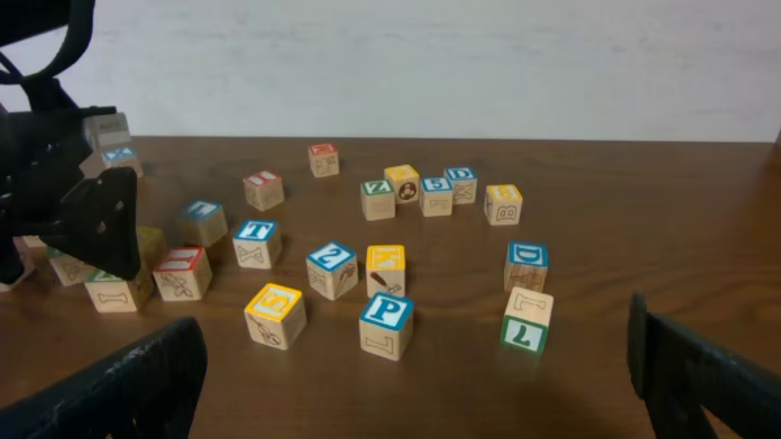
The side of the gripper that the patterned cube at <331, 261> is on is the left.
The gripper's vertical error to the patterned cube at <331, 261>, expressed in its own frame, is 11 cm down.
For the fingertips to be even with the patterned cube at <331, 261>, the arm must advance 21 cm.
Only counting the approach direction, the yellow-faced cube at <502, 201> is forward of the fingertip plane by 32 cm.
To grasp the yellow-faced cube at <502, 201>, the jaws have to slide right.
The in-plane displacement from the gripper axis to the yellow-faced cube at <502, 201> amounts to 9 cm right and 11 cm down.
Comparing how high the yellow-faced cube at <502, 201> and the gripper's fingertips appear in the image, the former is higher.
